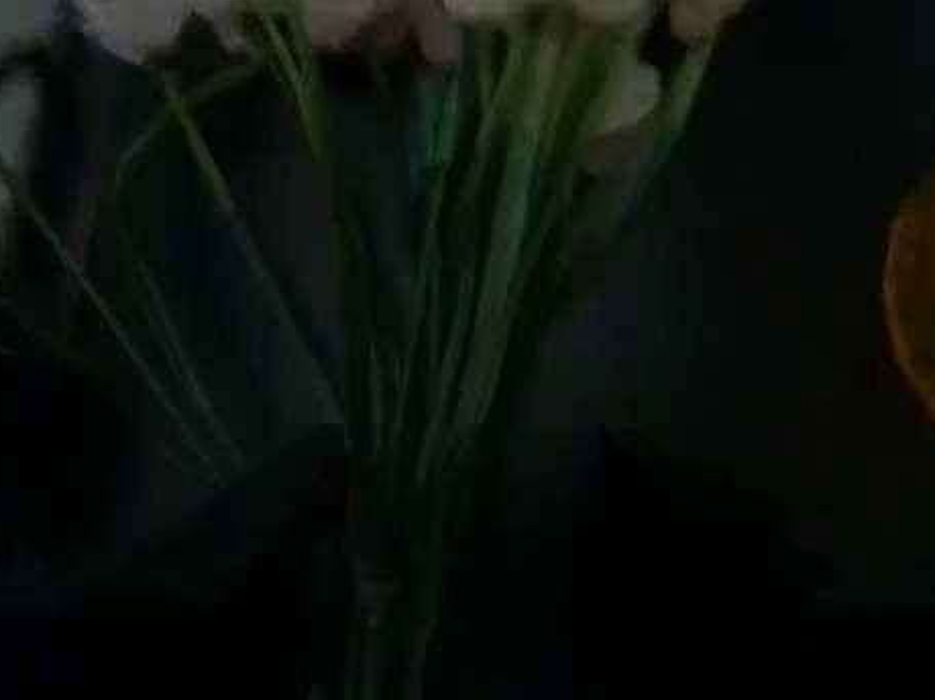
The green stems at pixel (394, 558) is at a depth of 11.5 centimetres.
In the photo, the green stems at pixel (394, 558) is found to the left of the gripper.
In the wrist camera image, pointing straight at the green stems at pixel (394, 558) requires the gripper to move down.
